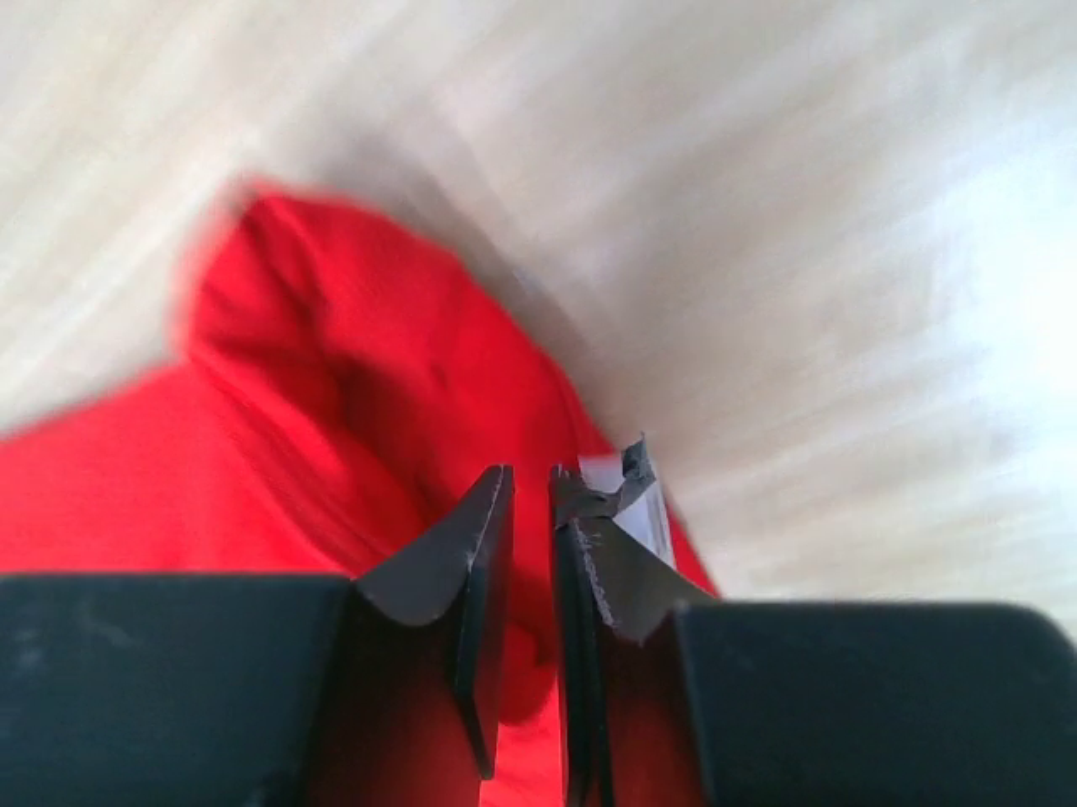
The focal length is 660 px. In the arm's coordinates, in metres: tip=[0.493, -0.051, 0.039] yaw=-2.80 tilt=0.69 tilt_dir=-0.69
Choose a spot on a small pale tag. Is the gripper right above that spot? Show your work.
Small pale tag: pixel (645, 520)
Where the gripper would land: (547, 464)
Gap right in the image ≈ 0.023 m
Gap up in the image ≈ -0.012 m
Image right, in the arm's axes = (cos(yaw), sin(yaw)) = (cos(-2.80), sin(-2.80)) = (-0.942, -0.335)
Image up, in the arm's axes = (-sin(yaw), cos(yaw)) = (0.335, -0.942)
Move = gap right × image right + gap up × image up = 0.023 × (-0.942, -0.335) + (-0.012) × (0.335, -0.942) = (-0.026, 0.004) m
Goal = tip + move = (0.493, -0.051) + (-0.026, 0.004) = (0.467, -0.047) m
Length of the move = √((-0.026)² + 0.004²) = 0.026 m
Lined up (within 0.02 m)? 0.026 ≥ 0.02, so no
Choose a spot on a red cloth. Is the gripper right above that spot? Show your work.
Red cloth: pixel (349, 382)
Where the gripper would land: (547, 464)
Gap right in the image ≈ -0.048 m
Gap up in the image ≈ 0.018 m
Image right, in the arm's axes = (cos(yaw), sin(yaw)) = (cos(-2.80), sin(-2.80)) = (-0.942, -0.335)
Image up, in the arm's axes = (-sin(yaw), cos(yaw)) = (0.335, -0.942)
Move = gap right × image right + gap up × image up = -0.048 × (-0.942, -0.335) + 0.018 × (0.335, -0.942) = (0.051, -0.001) m
Goal = tip + move = (0.493, -0.051) + (0.051, -0.001) = (0.544, -0.052) m
Length of the move = √(0.051² + (-0.001)²) = 0.051 m
Lined up (within 0.02 m)? 0.051 ≥ 0.02, so no
